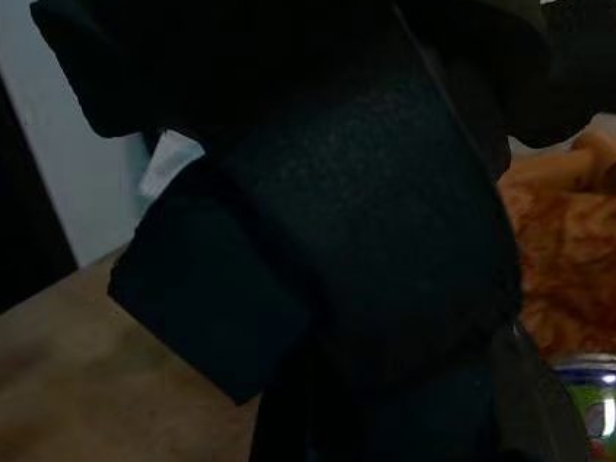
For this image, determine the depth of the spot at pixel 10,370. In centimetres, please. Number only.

34.3

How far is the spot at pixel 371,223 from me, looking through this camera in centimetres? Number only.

5.9

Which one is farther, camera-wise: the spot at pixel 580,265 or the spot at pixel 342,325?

spot at pixel 580,265

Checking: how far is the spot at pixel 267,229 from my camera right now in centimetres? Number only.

6.1

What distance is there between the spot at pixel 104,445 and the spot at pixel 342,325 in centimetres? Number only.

26.3

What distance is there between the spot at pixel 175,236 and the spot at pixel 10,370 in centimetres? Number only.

32.2

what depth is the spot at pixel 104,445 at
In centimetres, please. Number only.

28.9

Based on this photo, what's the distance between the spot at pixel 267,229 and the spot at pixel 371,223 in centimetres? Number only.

1.1

